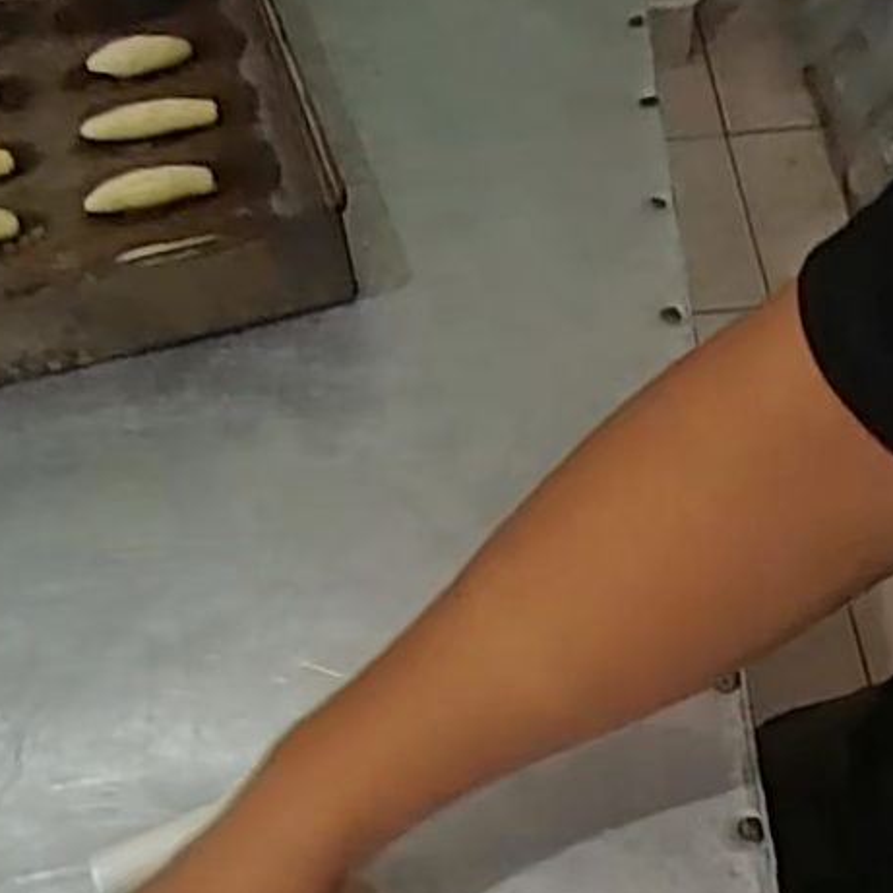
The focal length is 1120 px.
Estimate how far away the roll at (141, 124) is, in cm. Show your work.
Edge pixels: (78, 131), (220, 110)
Real span ≈ 8.2 cm
Apparent span = √((220 - 78)² + (131 - 110)²) = 144 px
Depth = focal length · real span / apparent span = 1120 · 8.2 / 144 = 63.8 cm
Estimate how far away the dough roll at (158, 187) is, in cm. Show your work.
Edge pixels: (83, 200), (216, 181)
Real span ≈ 7.3 cm
Apparent span = √((216 - 83)² + (200 - 181)²) = 134 px
Depth = focal length · real span / apparent span = 1120 · 7.3 / 134 = 61.0 cm
